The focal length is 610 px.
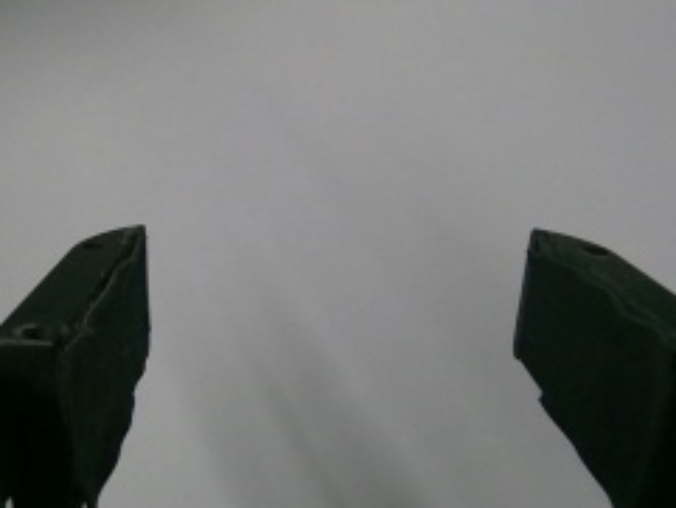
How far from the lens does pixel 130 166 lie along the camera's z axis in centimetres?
23.0

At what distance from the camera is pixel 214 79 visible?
25.7 centimetres

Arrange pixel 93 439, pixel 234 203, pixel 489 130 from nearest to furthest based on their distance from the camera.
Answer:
pixel 93 439
pixel 234 203
pixel 489 130

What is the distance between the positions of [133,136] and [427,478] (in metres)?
0.166

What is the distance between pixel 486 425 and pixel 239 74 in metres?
0.170

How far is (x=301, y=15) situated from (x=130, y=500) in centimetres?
21.7

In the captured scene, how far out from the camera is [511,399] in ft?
0.603

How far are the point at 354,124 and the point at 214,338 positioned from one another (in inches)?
4.08

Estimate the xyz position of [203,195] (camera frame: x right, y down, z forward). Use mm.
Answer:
(-51, -22, 223)

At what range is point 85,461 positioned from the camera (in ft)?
0.234

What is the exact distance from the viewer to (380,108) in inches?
9.73

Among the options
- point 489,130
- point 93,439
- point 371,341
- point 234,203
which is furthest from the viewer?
point 489,130

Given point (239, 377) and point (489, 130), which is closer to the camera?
point (239, 377)

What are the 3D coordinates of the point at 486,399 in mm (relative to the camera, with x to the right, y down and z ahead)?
(42, 42, 184)

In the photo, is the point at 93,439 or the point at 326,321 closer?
the point at 93,439

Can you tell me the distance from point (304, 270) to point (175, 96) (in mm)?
103

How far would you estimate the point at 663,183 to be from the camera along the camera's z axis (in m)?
0.228

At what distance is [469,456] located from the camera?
0.175 m

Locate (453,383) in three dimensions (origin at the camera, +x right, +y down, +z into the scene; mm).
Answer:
(33, 38, 187)

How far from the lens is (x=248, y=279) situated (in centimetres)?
20.4

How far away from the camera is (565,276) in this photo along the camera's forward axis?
9.0 centimetres

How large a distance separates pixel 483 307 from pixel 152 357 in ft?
0.346
